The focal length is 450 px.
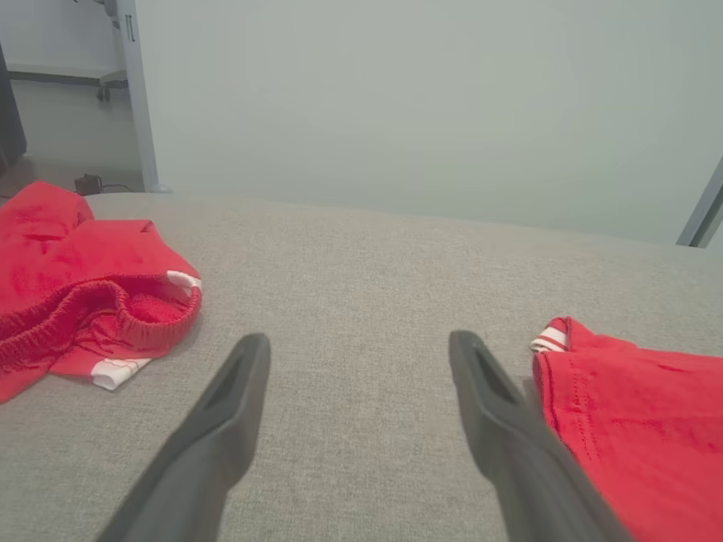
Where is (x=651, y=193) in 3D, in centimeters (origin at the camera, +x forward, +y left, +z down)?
(81.7, -52.4, -14.0)

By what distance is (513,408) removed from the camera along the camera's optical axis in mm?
79

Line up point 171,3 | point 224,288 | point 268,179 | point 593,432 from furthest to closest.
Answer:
point 268,179
point 171,3
point 224,288
point 593,432

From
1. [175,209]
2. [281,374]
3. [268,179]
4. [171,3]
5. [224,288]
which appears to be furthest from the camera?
[268,179]

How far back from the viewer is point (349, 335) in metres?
0.301

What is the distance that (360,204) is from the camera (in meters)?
0.846

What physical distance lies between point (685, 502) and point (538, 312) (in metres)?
0.171

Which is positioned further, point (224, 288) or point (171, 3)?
point (171, 3)

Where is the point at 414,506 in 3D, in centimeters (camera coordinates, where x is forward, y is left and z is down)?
(20.6, -2.5, 11.3)

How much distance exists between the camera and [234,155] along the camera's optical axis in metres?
0.814

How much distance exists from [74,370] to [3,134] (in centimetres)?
173.2

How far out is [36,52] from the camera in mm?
2809

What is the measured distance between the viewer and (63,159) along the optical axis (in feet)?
5.769

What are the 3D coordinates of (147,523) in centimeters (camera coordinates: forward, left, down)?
(5.8, 2.9, 3.4)

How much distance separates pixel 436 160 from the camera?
0.803 m

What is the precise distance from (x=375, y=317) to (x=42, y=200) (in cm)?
29.7

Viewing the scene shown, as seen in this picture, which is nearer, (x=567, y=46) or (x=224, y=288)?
(x=224, y=288)

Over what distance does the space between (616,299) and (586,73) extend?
0.501 meters

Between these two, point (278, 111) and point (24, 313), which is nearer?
point (24, 313)

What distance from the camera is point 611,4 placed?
2.219ft

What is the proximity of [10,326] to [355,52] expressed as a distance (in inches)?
24.91

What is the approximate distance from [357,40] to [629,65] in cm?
42.2

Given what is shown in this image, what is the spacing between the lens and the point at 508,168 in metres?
0.805
